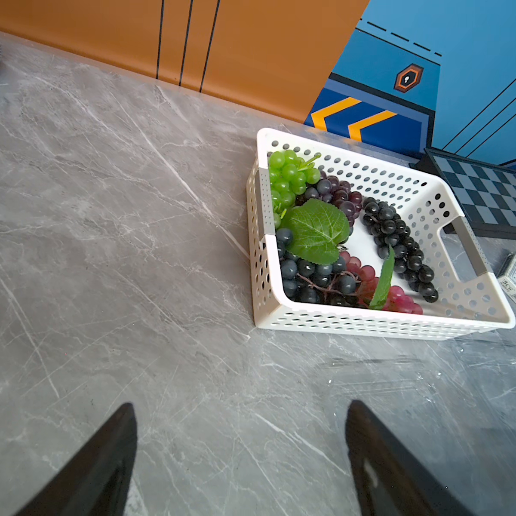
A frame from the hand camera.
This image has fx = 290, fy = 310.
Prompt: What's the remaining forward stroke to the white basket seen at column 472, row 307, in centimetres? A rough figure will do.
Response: 23

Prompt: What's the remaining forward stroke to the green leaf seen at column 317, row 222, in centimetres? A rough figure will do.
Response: 23

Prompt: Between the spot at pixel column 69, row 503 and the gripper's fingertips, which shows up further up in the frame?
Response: The gripper's fingertips.

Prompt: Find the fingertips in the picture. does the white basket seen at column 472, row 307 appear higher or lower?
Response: Higher.

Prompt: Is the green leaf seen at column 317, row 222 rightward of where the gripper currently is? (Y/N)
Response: Y.

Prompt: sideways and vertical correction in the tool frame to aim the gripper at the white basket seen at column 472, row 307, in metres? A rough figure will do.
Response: right: 0.28 / down: 0.13

